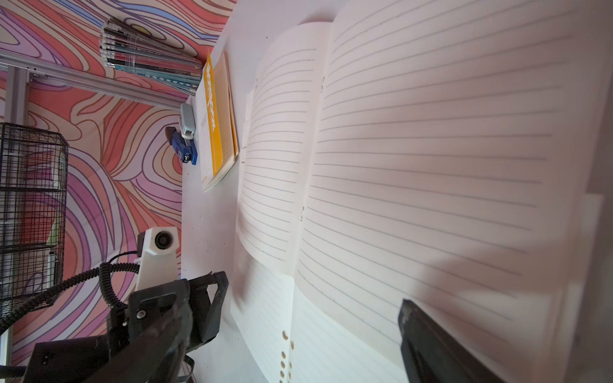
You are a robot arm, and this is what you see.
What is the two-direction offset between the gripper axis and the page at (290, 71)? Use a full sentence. It's 0.8 centimeters to the left and 9.2 centimeters up in the gripper's frame.
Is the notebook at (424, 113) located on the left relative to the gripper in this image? Nope.
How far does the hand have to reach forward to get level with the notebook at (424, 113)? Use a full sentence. The axial distance from the jaws to the notebook at (424, 113) is 5.7 centimeters.
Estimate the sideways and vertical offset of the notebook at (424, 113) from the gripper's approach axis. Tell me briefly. Shift 6.7 centimeters to the right and 7.1 centimeters up.
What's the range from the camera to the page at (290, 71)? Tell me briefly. The page at (290, 71) is at a depth of 21.5 centimeters.
